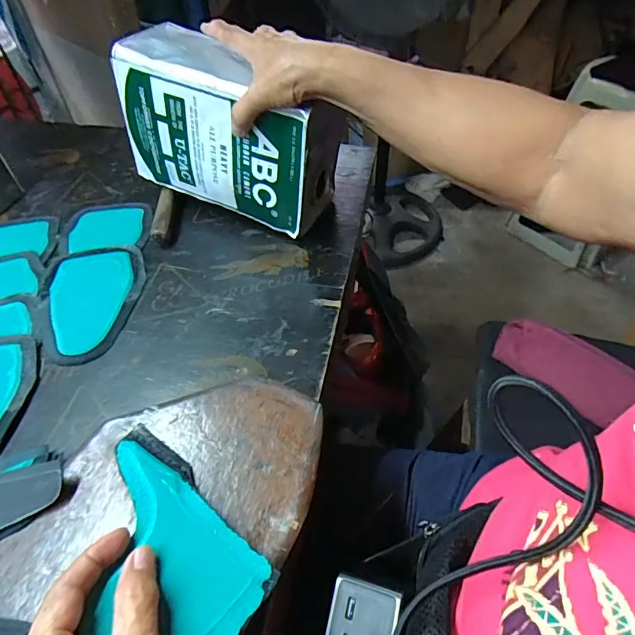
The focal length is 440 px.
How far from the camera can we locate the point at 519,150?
1.088 feet

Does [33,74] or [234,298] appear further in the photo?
[33,74]

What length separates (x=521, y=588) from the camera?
0.20 metres

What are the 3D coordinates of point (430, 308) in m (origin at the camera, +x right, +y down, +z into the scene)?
(0.358, -0.029, 1.400)

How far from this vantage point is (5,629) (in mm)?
246

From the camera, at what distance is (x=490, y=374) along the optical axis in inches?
25.42

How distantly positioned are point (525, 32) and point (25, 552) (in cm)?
185.6

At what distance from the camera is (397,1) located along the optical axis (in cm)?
127.1

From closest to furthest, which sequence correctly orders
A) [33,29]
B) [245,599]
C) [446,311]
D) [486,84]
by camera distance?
[245,599]
[486,84]
[446,311]
[33,29]

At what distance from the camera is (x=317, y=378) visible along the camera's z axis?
392 mm

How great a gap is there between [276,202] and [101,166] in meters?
0.33

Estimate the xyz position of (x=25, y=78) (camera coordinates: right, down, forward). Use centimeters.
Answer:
(-120.8, -98.8, 183.6)

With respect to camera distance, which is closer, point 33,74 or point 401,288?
point 401,288

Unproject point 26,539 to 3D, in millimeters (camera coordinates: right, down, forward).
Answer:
(-191, 145, 291)

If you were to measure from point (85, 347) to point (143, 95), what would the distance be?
0.888ft

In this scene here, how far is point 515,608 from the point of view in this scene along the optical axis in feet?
0.66

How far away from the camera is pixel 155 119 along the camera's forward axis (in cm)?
48.3

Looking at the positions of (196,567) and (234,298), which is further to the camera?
(234,298)

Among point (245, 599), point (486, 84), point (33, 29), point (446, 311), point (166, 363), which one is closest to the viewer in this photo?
point (245, 599)

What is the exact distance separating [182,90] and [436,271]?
126.8cm

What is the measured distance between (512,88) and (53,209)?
55.6 cm

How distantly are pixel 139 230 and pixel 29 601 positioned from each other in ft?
1.28

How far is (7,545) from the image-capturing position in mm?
289
